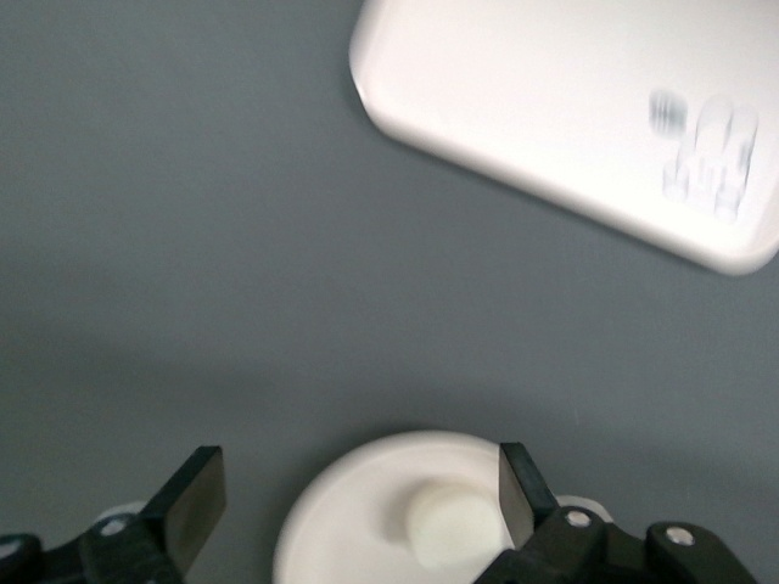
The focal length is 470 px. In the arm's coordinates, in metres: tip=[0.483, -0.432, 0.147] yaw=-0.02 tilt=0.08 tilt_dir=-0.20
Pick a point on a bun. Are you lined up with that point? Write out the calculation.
Bun: pixel (448, 523)
Going straight down, the gripper lands at: (360, 367)
Offset right in the image ≈ 0.056 m
Offset up in the image ≈ -0.108 m
Image right, in the arm's axes = (cos(yaw), sin(yaw)) = (cos(-0.02), sin(-0.02)) = (1.000, -0.020)
Image up, in the arm's axes = (-sin(yaw), cos(yaw)) = (0.020, 1.000)
Move = offset right * image right + offset up * image up = 0.056 * (1.000, -0.020) + (-0.108) * (0.020, 1.000) = (0.054, -0.109) m
Target = tip + move = (0.483, -0.432) + (0.054, -0.109) = (0.537, -0.541) m
Length of the move = sqrt(0.054^2 + (-0.109)^2) = 0.122 m
Lined up (within 0.02 m)? 0.122 >= 0.02, so no
